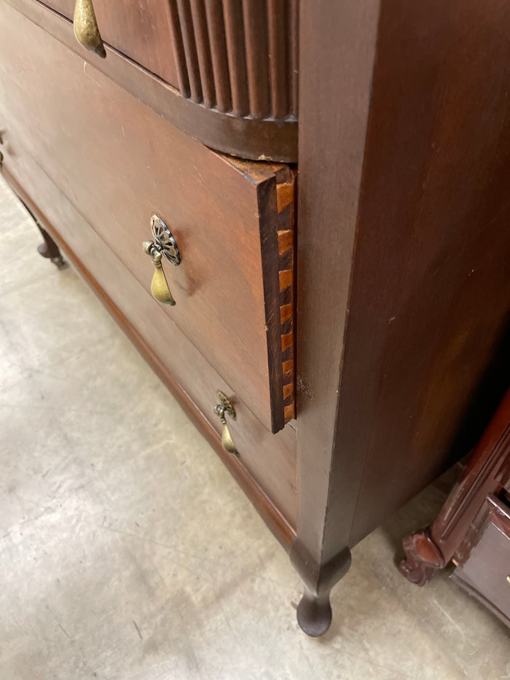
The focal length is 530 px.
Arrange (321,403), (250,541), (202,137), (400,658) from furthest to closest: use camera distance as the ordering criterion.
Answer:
(250,541) → (400,658) → (321,403) → (202,137)

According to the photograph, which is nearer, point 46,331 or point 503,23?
point 503,23

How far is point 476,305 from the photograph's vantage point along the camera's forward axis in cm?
45

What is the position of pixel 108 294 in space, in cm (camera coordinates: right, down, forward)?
(-28, -9, 104)

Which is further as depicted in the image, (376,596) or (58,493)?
(58,493)

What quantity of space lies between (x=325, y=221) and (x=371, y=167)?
0.05m

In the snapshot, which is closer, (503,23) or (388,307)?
(503,23)

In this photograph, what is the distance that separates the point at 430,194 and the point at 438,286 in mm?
101

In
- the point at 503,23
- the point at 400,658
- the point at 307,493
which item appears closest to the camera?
the point at 503,23

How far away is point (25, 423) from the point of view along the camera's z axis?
3.86 feet

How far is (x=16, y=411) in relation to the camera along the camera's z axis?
120 centimetres

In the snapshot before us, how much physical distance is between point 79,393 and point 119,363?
0.12 m

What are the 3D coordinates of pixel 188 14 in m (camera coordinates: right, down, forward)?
(-0.03, -0.15, 0.24)

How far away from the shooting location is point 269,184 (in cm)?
28

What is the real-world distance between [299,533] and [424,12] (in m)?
0.61

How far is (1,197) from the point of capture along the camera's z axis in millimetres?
1779

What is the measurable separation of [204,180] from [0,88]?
1.76ft

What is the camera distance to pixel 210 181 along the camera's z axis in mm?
319

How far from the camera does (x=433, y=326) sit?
419 mm

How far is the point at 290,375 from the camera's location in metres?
0.43

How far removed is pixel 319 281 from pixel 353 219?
0.06 meters

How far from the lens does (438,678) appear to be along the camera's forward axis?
2.61ft

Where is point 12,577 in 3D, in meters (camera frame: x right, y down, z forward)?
(-0.44, 0.43, 0.97)
